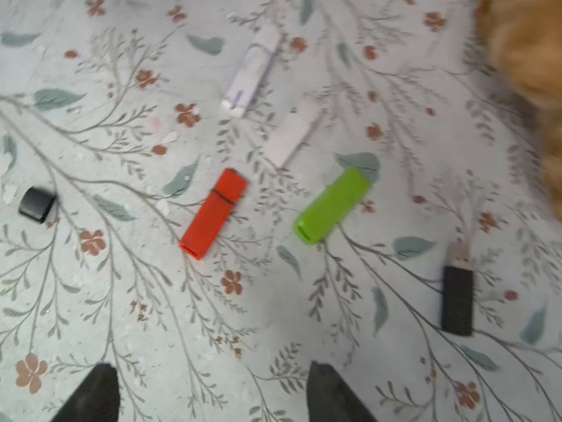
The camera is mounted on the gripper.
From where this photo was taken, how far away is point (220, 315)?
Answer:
The depth is 21.1 cm.
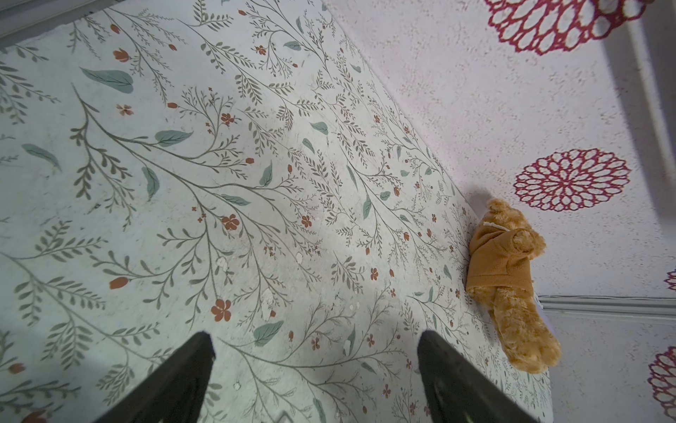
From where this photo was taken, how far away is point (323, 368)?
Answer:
The depth is 25.6 cm.
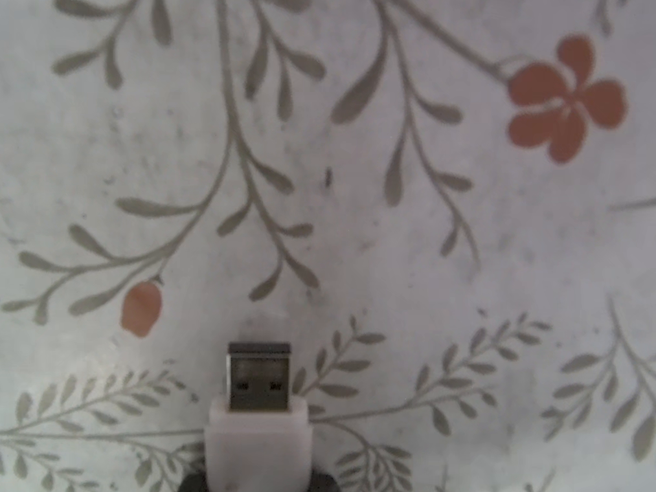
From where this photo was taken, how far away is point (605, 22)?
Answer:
The depth is 7.6 cm.
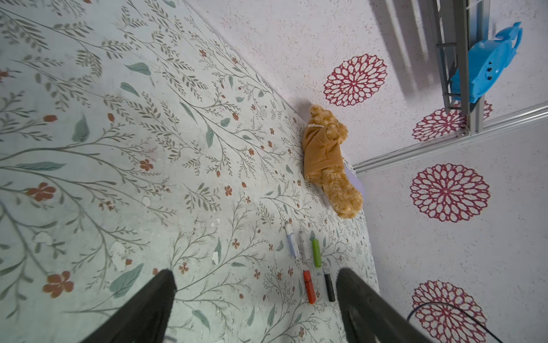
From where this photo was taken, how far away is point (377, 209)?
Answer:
The depth is 87.0 cm.
